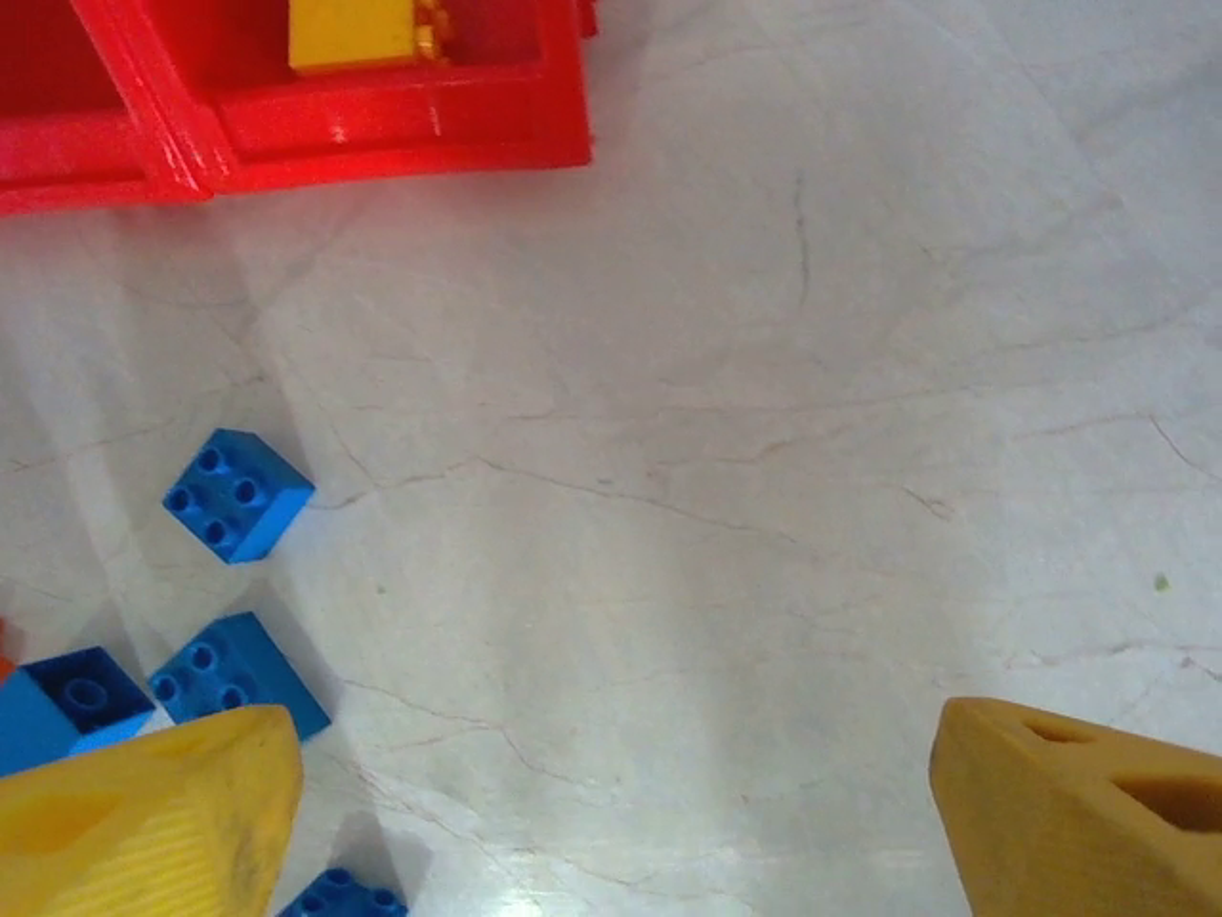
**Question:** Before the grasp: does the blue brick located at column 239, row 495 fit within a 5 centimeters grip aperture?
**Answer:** yes

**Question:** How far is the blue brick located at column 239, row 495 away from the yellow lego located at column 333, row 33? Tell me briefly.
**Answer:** Roughly 14.2 centimeters in a straight line.

